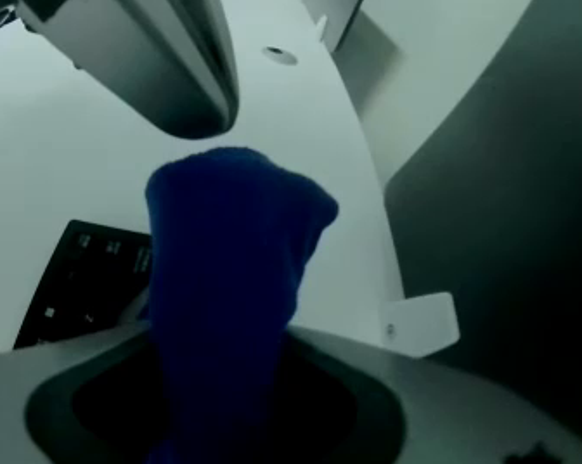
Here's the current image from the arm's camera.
distant one of the spot at pixel (77, 32), the spot at pixel (64, 170): The spot at pixel (64, 170)
camera-to-spot at pixel (456, 170) distance: 7.0 inches
extra camera distance the spot at pixel (338, 12) compared to the spot at pixel (196, 165): 14.0 inches
the spot at pixel (167, 113) observed depth: 3.0 inches
depth at the spot at pixel (35, 137): 6.3 inches
d(the spot at pixel (77, 32), the spot at pixel (338, 12)): 22.8 inches
